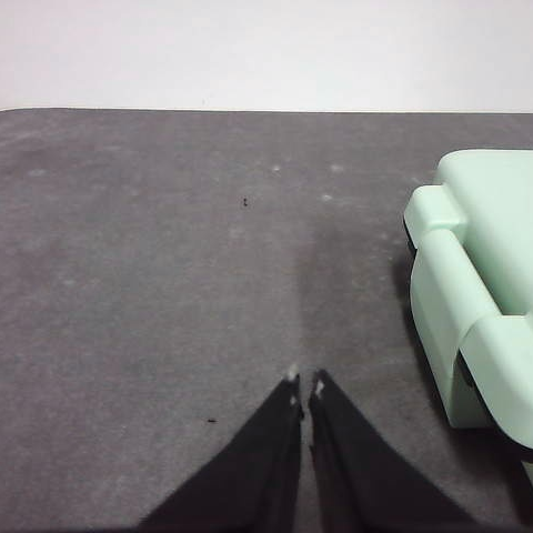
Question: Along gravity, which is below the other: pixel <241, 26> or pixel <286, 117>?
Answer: pixel <286, 117>

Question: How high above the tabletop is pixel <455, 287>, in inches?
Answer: 2.8 inches

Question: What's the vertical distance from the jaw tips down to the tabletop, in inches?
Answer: 4.5 inches

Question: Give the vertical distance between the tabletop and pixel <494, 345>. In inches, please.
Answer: 3.1 inches

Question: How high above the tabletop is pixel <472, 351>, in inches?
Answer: 2.7 inches

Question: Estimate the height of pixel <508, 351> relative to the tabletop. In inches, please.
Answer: 3.1 inches

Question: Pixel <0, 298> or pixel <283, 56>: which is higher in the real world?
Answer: pixel <283, 56>

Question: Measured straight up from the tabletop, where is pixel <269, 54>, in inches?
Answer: 2.8 inches

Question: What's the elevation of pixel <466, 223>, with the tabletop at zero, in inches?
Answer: 3.1 inches

